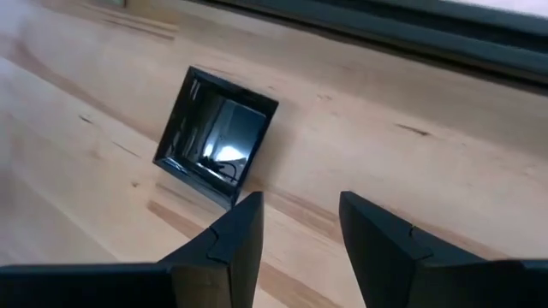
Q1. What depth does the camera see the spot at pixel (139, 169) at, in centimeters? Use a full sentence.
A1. The spot at pixel (139, 169) is at a depth of 19.0 cm.

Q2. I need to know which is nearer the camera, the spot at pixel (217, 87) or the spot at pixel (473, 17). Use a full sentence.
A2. Weighing the spot at pixel (217, 87) against the spot at pixel (473, 17) for camera distance, the nearer is the spot at pixel (473, 17).

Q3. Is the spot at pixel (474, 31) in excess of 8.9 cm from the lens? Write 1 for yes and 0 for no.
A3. 1

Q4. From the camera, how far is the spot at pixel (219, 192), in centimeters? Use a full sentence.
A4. In camera coordinates, the spot at pixel (219, 192) has a depth of 15.4 cm.

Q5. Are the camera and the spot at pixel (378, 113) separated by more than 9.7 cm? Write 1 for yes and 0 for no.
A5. 1

